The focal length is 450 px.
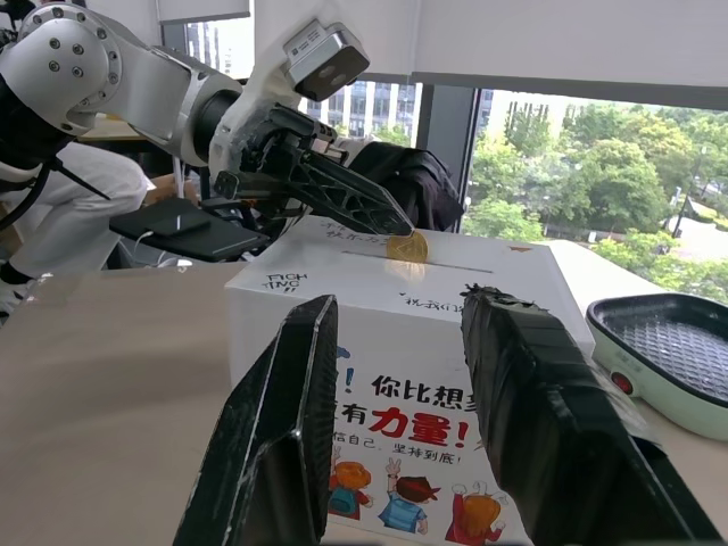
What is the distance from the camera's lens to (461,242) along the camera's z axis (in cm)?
28.0

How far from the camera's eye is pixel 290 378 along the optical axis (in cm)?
6.8

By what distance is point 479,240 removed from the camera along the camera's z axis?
28.5cm

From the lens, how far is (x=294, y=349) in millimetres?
73

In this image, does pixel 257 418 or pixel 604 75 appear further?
pixel 604 75

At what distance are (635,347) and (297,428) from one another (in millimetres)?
445

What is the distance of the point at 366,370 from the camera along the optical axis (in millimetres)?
206

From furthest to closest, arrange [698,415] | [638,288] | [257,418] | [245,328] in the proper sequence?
[638,288], [698,415], [245,328], [257,418]

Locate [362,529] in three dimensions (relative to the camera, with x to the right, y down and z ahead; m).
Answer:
(0.003, 0.135, 0.236)

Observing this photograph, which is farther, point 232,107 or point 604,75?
point 604,75

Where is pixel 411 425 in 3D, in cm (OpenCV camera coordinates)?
(2.5, 7.1, 21.0)

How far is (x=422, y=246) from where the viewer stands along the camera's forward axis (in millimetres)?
261

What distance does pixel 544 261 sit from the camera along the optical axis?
26.3 centimetres

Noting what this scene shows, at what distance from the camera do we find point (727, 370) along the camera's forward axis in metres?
0.39

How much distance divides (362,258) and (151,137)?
151mm

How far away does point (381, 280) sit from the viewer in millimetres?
226

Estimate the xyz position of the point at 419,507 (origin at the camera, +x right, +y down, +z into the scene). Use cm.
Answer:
(3.1, 11.7, 22.4)

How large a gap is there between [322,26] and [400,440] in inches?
8.22

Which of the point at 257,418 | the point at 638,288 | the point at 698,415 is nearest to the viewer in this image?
the point at 257,418

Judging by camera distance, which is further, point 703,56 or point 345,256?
point 703,56

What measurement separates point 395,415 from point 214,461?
16.1 centimetres

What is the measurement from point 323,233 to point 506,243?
0.379 feet
